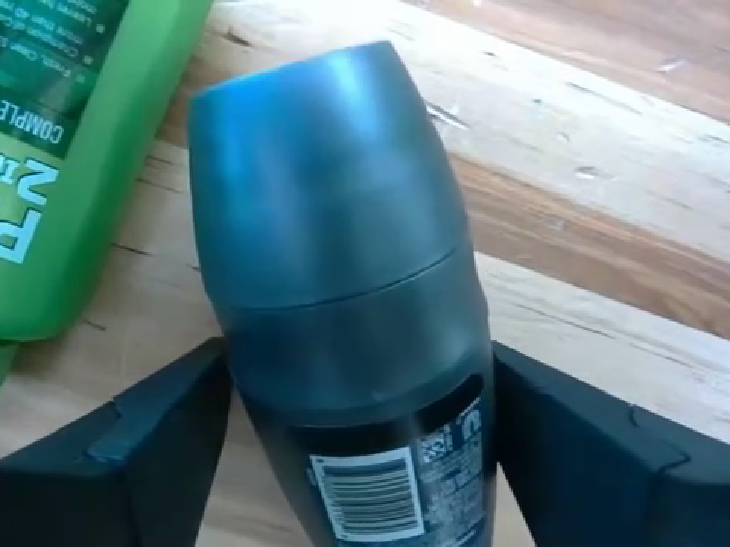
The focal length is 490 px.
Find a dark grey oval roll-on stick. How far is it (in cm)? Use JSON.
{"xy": [338, 256], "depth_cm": 6.9}
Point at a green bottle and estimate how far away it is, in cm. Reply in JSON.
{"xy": [50, 81], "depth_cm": 8.2}
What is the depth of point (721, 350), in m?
0.118
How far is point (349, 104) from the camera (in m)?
0.069
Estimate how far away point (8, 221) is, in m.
0.085
